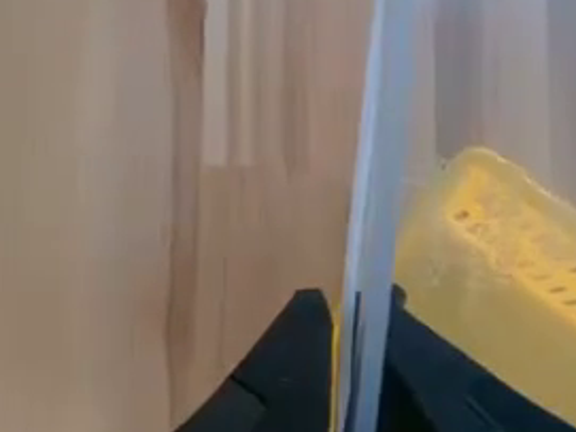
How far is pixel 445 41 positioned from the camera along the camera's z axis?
263 mm

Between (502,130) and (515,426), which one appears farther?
(502,130)

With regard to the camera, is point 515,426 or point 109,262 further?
point 109,262

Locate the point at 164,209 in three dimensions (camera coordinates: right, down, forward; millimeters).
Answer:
(-46, -2, 252)

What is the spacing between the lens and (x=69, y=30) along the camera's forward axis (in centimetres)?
25.4

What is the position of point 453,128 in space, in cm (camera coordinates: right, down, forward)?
(6.2, -3.3, 26.1)

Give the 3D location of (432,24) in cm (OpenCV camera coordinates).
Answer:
(5.5, -7.3, 26.4)

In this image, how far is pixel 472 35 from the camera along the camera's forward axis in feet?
0.867

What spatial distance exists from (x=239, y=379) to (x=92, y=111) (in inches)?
7.85

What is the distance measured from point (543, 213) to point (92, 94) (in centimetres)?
17.3

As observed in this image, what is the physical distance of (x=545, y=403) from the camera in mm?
255

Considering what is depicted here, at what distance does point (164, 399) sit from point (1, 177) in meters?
0.100

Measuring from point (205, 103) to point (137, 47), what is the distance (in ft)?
0.109

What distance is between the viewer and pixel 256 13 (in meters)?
0.259

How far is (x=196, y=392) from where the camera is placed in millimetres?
249

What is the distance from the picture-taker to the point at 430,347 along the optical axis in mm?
83

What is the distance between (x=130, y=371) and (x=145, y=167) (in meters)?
0.074

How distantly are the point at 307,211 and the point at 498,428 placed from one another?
0.193m

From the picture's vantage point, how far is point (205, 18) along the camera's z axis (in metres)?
0.258

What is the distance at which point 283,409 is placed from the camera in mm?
67

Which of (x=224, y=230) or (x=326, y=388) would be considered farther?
(x=224, y=230)
